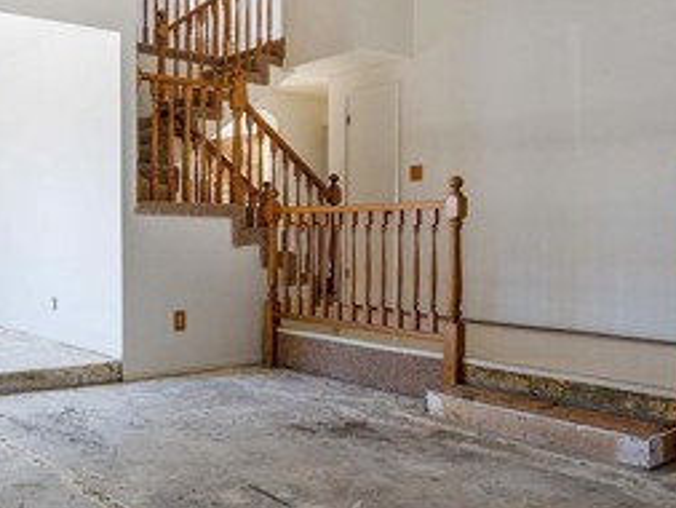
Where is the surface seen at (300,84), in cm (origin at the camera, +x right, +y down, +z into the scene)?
(-46, -187, 865)

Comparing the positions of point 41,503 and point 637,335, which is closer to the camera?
point 41,503

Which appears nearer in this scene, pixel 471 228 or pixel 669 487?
pixel 669 487

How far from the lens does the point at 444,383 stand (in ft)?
16.8

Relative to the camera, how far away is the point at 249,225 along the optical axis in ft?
21.3

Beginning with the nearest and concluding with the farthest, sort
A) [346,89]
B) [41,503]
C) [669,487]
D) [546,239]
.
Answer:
[41,503]
[669,487]
[546,239]
[346,89]

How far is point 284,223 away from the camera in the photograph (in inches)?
255

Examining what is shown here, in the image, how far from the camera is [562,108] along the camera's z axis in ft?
21.2

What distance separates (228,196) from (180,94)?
1.28m

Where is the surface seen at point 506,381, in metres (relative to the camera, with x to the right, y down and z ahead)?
(0.98, 0.77, 4.96)

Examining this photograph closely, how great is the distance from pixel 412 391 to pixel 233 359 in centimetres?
162

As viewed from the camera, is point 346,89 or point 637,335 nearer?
point 637,335

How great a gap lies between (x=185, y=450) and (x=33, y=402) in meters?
1.49

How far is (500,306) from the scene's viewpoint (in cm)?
689

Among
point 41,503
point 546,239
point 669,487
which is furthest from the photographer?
point 546,239

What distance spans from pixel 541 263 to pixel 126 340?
3356 millimetres

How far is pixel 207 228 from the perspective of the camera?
6171 mm

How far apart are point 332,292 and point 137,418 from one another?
2.32m

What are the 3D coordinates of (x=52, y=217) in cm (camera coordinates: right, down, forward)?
(-252, -32, 658)

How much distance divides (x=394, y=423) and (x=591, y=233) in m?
2.55

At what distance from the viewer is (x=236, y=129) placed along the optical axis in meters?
6.23

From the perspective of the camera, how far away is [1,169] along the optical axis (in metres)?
7.52

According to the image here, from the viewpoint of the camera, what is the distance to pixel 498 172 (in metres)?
6.86
